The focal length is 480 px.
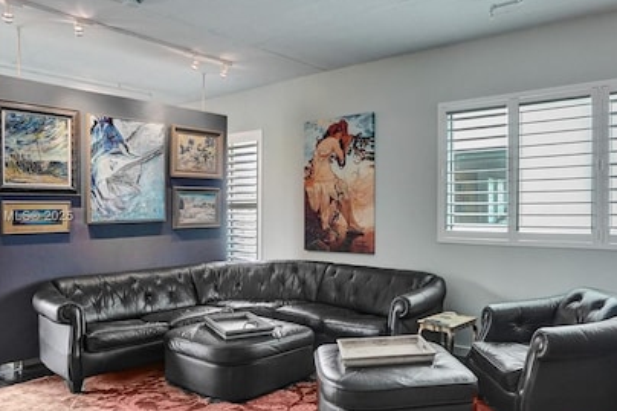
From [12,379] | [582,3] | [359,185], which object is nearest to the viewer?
[582,3]

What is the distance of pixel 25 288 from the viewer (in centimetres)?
460

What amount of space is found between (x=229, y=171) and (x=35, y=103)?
2.71 meters

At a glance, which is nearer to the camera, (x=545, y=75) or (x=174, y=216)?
(x=545, y=75)

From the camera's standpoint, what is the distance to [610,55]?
3.68m

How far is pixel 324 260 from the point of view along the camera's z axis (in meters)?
5.74

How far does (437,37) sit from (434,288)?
7.69ft

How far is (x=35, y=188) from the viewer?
4679 millimetres

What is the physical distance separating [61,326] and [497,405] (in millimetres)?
3337

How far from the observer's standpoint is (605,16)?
12.2 ft

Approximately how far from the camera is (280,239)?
20.6 ft

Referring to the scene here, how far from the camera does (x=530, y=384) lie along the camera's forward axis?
261cm

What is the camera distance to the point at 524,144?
13.6ft

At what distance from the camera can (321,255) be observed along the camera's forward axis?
18.9 ft

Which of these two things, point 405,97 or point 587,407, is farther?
point 405,97

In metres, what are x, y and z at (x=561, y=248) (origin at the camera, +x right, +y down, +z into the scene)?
(2.16, 0.37, 3.89)

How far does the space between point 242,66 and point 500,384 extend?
14.3 ft

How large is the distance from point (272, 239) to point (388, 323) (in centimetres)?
262

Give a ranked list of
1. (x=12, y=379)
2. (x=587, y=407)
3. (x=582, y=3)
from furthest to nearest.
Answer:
(x=12, y=379) > (x=582, y=3) > (x=587, y=407)

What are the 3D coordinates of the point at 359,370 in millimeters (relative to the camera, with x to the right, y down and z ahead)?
(309, 979, 2828)

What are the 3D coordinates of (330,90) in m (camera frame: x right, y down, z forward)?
(0.28, -1.34, 5.72)

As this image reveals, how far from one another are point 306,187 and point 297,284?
121cm

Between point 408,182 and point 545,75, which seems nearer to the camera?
point 545,75
